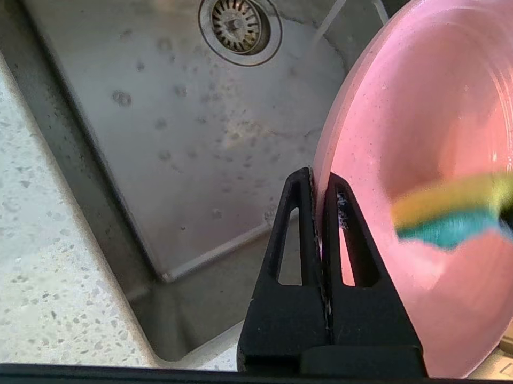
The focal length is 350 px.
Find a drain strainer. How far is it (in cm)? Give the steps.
Position in the image: (241, 27)
Edges: (202, 33), (281, 33)
Apparent size = 281 - 202 = 79 px
Real size ~ 10.7 cm
Distance = focal length * real size / apparent size = 350 * 10.7 / 79 = 47.4 cm
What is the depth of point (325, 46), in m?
0.50
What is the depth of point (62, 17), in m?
0.37
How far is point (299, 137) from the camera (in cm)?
46.6
